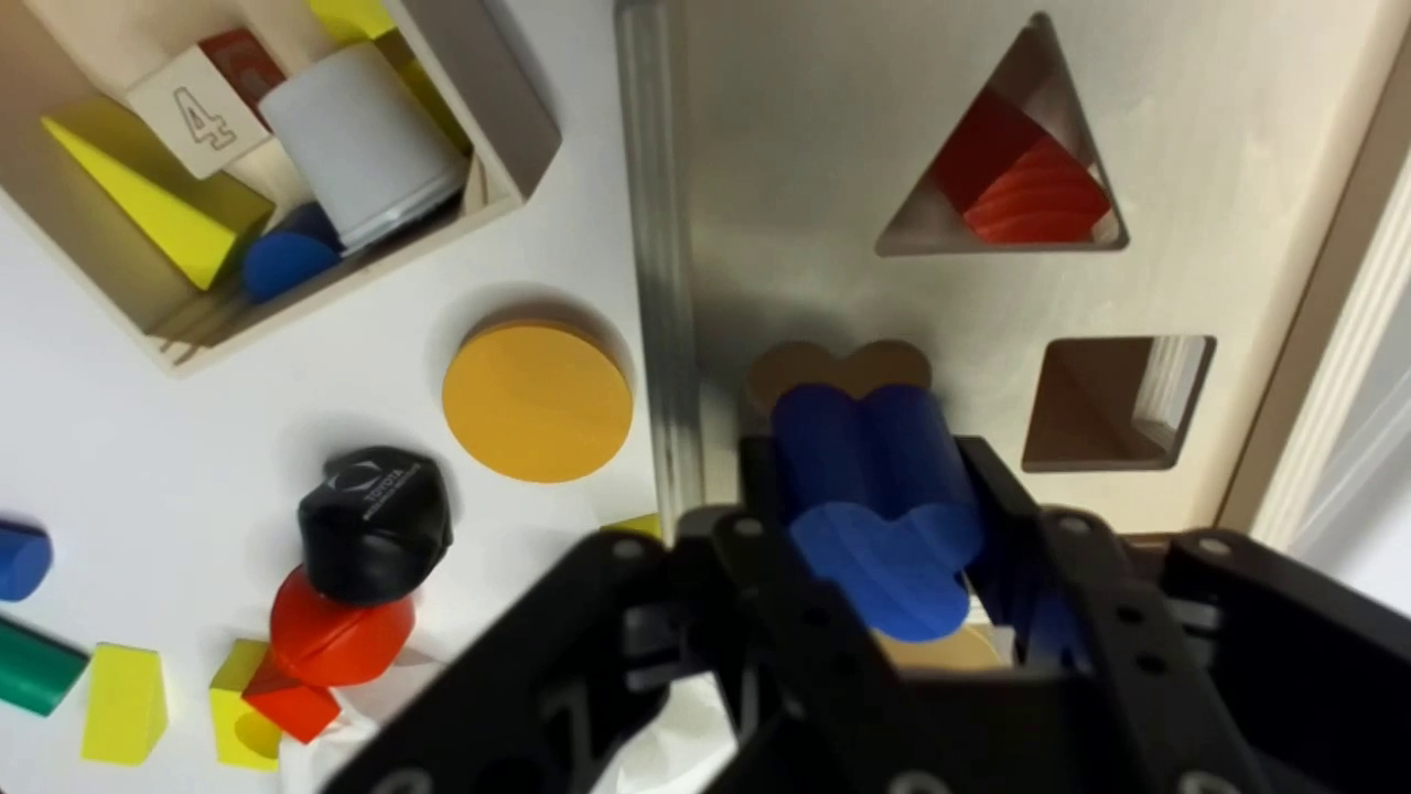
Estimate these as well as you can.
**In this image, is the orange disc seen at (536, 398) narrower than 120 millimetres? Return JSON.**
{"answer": true}

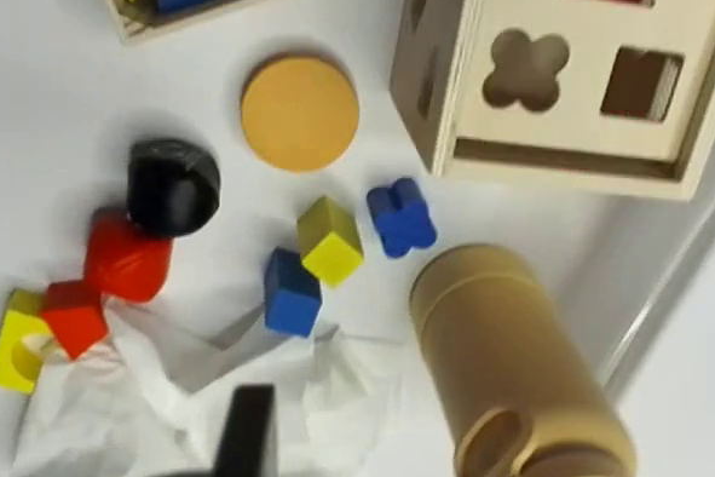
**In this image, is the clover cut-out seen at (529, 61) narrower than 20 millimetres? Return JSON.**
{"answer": false}

